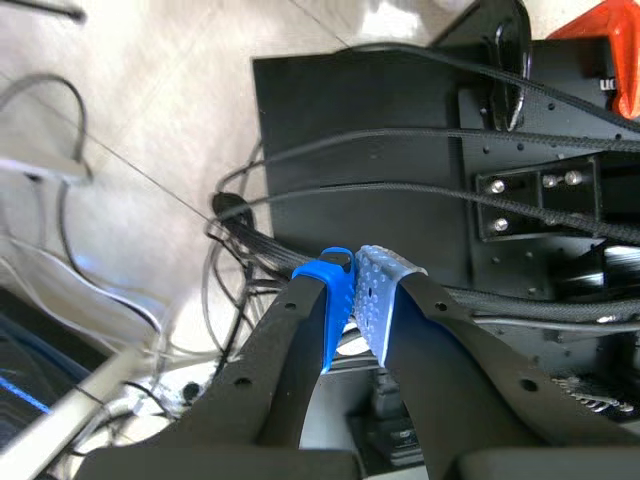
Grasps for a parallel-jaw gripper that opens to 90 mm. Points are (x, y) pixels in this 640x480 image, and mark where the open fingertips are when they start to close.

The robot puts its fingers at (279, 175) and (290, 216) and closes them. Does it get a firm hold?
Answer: Yes

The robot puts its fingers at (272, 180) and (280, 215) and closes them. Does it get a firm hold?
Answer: Yes

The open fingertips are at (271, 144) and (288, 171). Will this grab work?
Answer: Yes

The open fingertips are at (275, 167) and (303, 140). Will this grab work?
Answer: No

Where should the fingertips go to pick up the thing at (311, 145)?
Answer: [[289, 133], [300, 168]]

